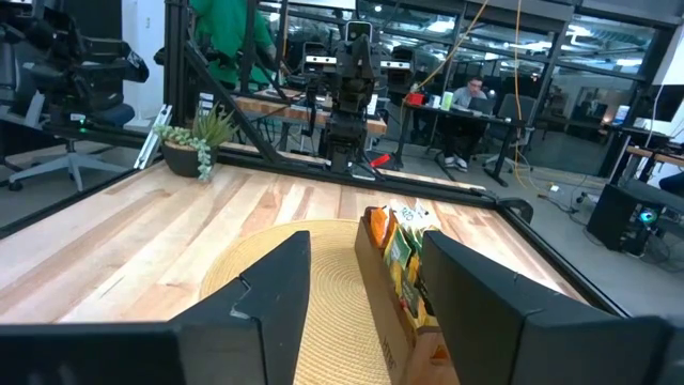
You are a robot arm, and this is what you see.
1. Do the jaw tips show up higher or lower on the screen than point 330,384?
higher
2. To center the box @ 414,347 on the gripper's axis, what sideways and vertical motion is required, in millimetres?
right: 46 mm and down: 148 mm
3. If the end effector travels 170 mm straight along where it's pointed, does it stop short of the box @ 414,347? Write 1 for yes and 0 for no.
0
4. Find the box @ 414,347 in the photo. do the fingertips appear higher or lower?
higher
